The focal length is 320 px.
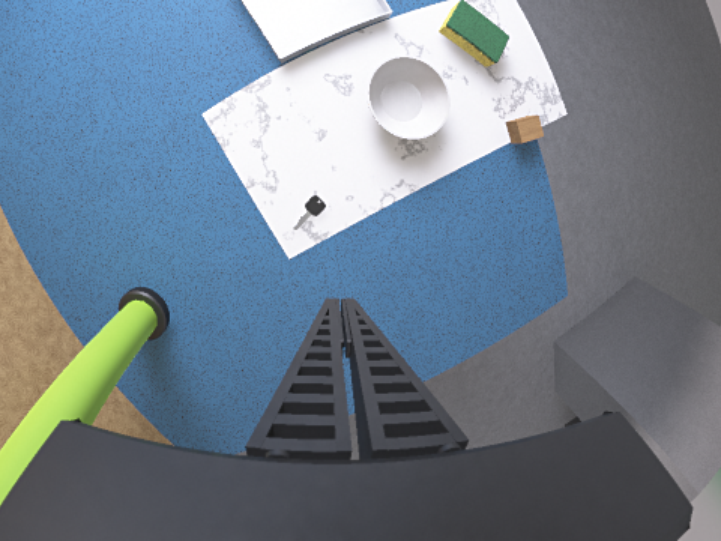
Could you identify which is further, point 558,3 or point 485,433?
point 485,433

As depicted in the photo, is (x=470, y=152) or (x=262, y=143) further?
(x=470, y=152)

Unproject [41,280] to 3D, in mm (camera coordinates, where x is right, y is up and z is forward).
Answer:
(-574, -18, 370)

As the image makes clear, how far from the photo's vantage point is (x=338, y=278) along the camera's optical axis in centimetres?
46.8

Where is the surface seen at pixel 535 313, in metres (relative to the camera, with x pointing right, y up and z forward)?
(0.346, -0.082, 0.563)

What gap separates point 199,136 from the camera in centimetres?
36.3

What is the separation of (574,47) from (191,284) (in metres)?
1.87

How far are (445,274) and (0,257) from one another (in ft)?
2.52

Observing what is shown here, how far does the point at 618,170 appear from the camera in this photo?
1338 millimetres

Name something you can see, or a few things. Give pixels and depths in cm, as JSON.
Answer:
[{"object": "block", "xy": [524, 128], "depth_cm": 40.6}, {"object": "key", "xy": [311, 209], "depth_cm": 42.3}, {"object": "sponge", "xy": [475, 33], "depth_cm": 34.4}, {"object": "bowl", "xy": [407, 96], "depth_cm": 39.1}]

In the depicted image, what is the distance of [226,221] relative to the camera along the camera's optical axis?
410 millimetres

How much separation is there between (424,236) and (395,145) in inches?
5.48

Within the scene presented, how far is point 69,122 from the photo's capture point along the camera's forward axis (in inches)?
11.95

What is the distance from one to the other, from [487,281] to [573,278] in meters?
1.38

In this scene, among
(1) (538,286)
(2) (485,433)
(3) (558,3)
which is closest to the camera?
(1) (538,286)

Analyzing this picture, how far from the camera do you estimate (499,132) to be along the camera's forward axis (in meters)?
0.43

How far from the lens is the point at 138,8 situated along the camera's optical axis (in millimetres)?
270

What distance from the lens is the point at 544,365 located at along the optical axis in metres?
1.69
